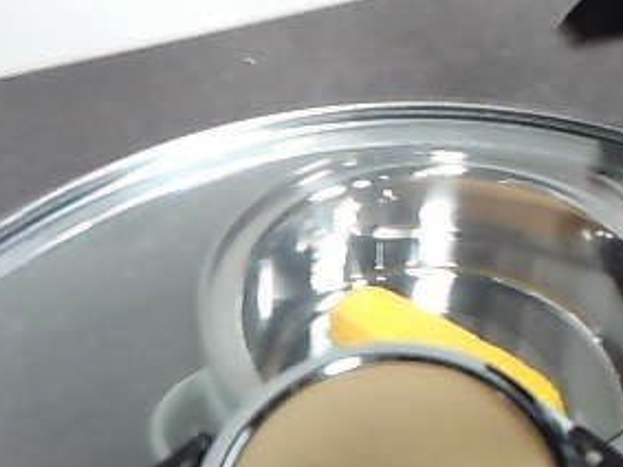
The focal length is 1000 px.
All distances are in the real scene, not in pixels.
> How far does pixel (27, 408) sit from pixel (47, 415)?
1.3 centimetres.
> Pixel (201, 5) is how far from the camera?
86.3 centimetres.
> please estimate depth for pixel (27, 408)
58.2 centimetres.
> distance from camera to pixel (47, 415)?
57.8 centimetres.
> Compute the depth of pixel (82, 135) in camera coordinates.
77.7 centimetres.
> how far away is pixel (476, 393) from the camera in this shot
10.4 centimetres.
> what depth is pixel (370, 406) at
10.4 centimetres.
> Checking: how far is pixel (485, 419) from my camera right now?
10.2 centimetres.
